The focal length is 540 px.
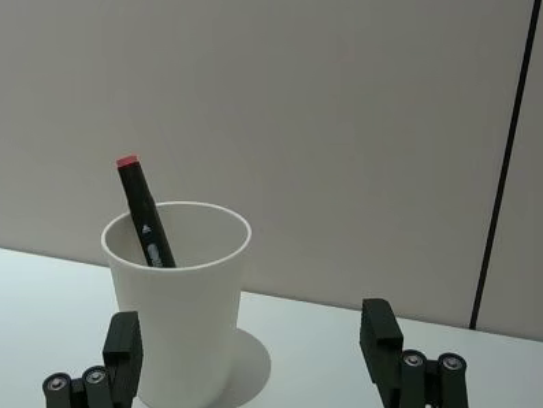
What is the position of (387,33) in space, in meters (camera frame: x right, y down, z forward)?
(0.076, -0.113, 0.354)

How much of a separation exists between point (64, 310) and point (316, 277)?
206 mm

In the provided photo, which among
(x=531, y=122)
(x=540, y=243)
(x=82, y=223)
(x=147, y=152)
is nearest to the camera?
(x=531, y=122)

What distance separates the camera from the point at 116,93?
1.376 ft

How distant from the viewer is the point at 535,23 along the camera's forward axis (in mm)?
332

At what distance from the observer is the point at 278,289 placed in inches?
18.20

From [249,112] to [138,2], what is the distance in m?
0.115

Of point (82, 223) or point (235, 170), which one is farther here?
point (82, 223)

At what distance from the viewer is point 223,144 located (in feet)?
1.369

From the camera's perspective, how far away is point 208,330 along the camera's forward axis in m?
0.309

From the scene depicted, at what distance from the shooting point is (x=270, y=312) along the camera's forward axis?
440mm

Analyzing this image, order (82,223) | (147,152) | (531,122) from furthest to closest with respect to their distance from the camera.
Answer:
(82,223) → (147,152) → (531,122)

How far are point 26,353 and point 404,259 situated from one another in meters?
0.289

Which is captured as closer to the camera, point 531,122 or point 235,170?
point 531,122

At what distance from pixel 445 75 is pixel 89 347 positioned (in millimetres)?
315

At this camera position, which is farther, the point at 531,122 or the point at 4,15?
the point at 4,15

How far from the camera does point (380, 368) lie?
15.1cm

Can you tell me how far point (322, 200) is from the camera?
419 mm

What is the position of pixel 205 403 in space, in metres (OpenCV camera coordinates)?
(-0.042, 0.125, 0.344)

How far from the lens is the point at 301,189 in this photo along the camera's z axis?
0.419 m

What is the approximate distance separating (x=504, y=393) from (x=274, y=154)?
224mm

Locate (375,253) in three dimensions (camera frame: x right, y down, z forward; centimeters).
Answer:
(8.0, 3.8, 42.8)

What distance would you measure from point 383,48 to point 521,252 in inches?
7.05
